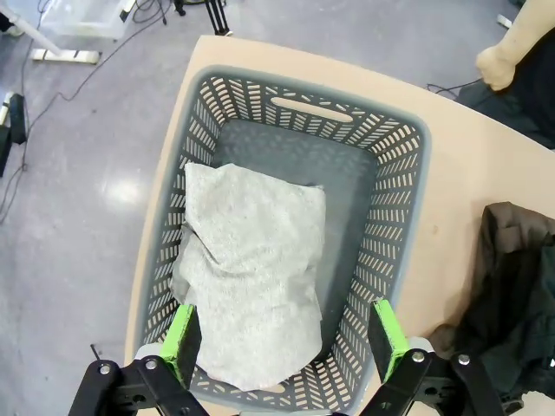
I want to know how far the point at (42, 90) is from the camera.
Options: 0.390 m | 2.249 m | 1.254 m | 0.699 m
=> 1.254 m
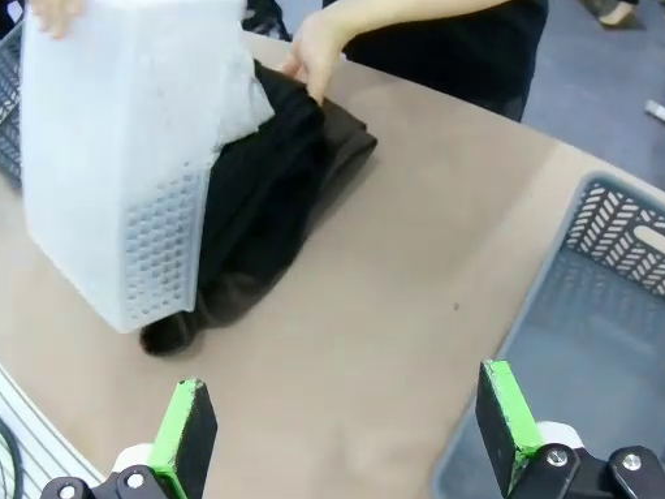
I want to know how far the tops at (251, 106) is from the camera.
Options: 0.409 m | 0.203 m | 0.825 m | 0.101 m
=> 0.409 m
